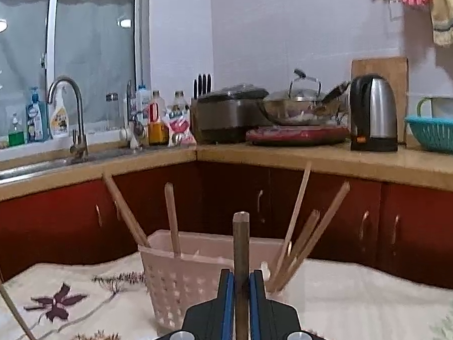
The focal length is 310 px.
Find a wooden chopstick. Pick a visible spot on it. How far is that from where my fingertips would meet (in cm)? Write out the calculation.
Where the fingertips would meet: pixel (244, 287), depth ≈ 12.9 cm
Wooden chopstick: pixel (334, 204), depth ≈ 30.4 cm
Ahead = object depth − fingertip depth = 30.4 − 12.9 = 17.5 cm
Right of the fingertips ≈ 9.3 cm
Down from the fingertips ≈ -3.5 cm
Straight-line distance = √(ahead² + right² + down²) = √(17.5² + 9.3² + (-3.5)²) = 20.1 cm
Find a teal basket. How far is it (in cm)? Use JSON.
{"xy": [437, 134], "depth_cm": 77.6}
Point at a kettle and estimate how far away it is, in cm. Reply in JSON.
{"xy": [373, 111], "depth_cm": 79.1}
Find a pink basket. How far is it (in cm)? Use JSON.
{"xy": [179, 283], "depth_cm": 36.3}
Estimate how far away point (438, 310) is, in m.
0.408
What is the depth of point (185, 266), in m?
0.350
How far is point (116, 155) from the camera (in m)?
1.157
